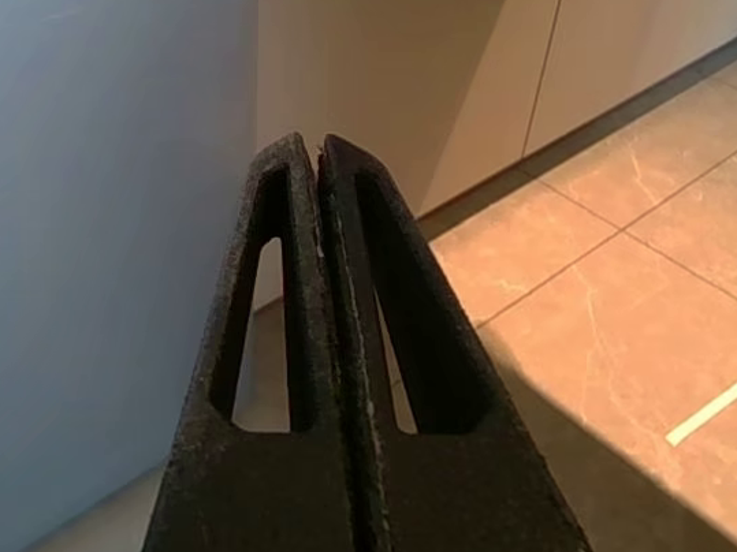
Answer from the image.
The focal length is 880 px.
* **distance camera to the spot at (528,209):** 5.2 feet
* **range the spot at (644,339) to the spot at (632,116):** 1.9 feet
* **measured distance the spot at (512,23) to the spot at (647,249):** 1.6 feet
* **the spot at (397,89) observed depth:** 3.8 feet
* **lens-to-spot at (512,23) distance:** 4.2 feet
